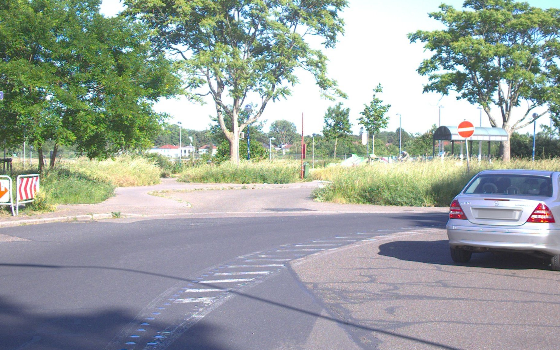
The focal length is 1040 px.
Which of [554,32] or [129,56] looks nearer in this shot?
[129,56]

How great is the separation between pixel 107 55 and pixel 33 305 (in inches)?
814

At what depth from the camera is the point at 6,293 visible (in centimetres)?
1141

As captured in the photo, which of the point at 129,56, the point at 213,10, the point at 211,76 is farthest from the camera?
the point at 213,10

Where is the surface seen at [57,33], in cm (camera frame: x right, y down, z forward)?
(-643, -406, 3012)

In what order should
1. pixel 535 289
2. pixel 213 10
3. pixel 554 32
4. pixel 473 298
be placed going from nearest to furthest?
pixel 473 298 < pixel 535 289 < pixel 213 10 < pixel 554 32

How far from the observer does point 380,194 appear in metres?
36.5

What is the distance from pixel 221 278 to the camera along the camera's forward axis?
1306 centimetres

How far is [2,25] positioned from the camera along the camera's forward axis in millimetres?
29931

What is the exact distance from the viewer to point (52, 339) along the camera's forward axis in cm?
856

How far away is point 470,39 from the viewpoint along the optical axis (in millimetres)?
61736

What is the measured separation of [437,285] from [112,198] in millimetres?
19327

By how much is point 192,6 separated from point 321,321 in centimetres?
4191

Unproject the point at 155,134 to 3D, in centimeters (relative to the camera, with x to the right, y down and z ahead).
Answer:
(-390, -126, 3268)

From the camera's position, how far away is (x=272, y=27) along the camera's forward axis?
57348 mm

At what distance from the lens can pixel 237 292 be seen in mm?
11767

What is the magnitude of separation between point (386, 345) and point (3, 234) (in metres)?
11.8

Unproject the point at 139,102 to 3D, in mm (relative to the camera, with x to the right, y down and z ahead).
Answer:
(-4175, -2129, 30871)

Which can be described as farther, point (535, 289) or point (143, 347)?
point (535, 289)

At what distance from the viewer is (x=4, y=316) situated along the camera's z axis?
9.79 metres

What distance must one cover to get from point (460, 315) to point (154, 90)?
22342mm

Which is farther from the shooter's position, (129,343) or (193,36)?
(193,36)

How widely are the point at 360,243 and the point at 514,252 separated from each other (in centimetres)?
483
